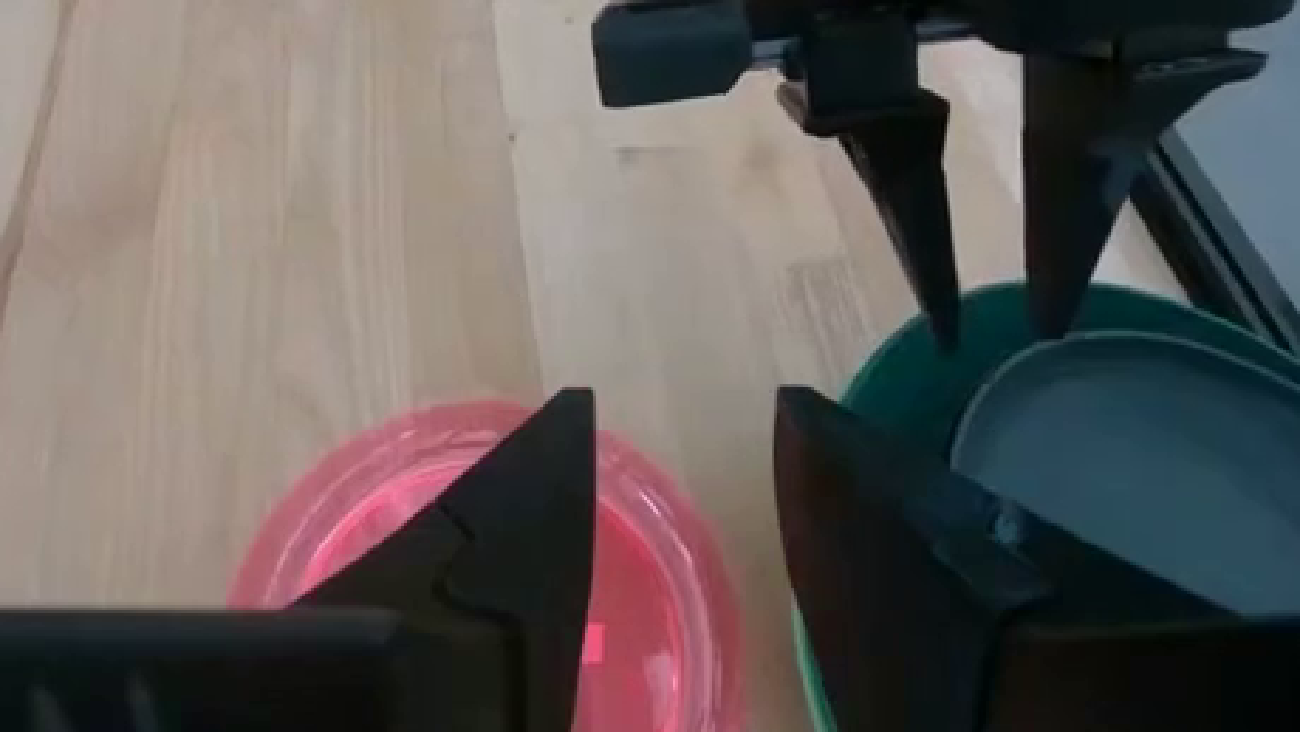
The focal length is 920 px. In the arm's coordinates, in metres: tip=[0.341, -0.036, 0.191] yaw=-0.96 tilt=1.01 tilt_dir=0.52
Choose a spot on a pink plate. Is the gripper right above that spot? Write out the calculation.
Pink plate: pixel (659, 699)
Going straight down, the gripper lands at: (534, 727)
Error right in the picture ~ 0.037 m
Error up in the picture ~ 0.008 m
Picture right, in the arm's axes = (cos(yaw), sin(yaw)) = (cos(-0.96), sin(-0.96)) = (0.574, -0.819)
Picture up, in the arm's axes = (-sin(yaw), cos(yaw)) = (0.819, 0.574)
Move = error right * picture right + error up * picture up = 0.037 * (0.574, -0.819) + 0.008 * (0.819, 0.574) = (0.028, -0.026) m
Goal = tip + move = (0.341, -0.036) + (0.028, -0.026) = (0.369, -0.062) m
Distance to move = sqrt(0.028**2 + (-0.026)**2) = 0.038 m
Lined up (within 0.02 m)? 0.038 >= 0.02, so no
